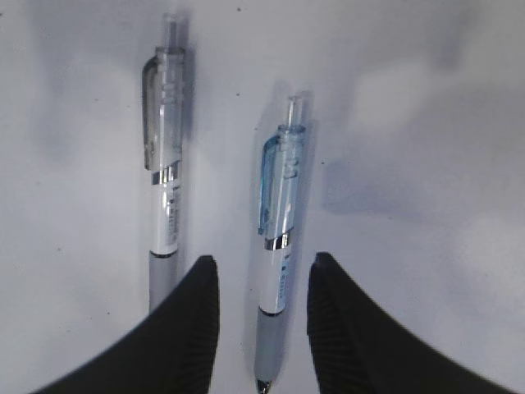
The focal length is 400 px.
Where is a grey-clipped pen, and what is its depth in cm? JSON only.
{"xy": [162, 73], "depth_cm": 14.5}
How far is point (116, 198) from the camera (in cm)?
17.4
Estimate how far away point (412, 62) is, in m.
0.148
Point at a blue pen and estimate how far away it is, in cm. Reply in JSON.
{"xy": [283, 148], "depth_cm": 15.4}
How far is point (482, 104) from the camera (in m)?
0.152
